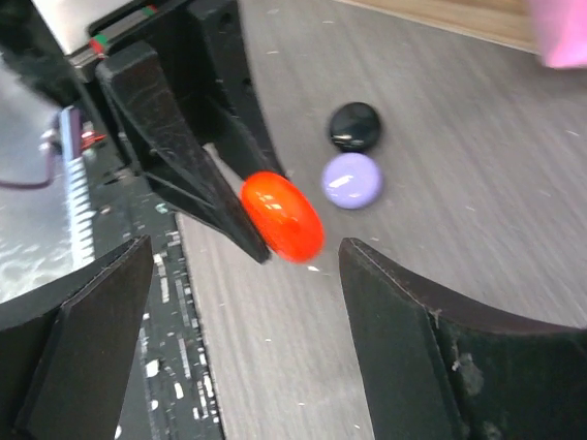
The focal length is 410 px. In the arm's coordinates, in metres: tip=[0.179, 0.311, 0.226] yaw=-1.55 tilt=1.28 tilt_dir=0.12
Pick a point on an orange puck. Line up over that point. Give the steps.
Orange puck: pixel (289, 225)
Where the gripper would land: (331, 310)
Error right in the image ≈ 0.010 m (as if seen from straight overhead; perspective puts the point's pixel left of the landing spot)
Error up in the image ≈ 0.016 m
Image right, in the arm's axes = (cos(yaw), sin(yaw)) = (cos(-1.55), sin(-1.55)) = (0.021, -1.000)
Image up, in the arm's axes = (-sin(yaw), cos(yaw)) = (1.000, 0.021)
Move = error right × image right + error up × image up = 0.010 × (0.021, -1.000) + 0.016 × (1.000, 0.021) = (0.016, -0.010) m
Target = tip + move = (0.179, 0.311) + (0.016, -0.010) = (0.195, 0.301) m
Distance to move = √(0.016² + (-0.010)²) = 0.019 m
Lined up before the move (within 0.02 m)? 0.019 < 0.02, so yes
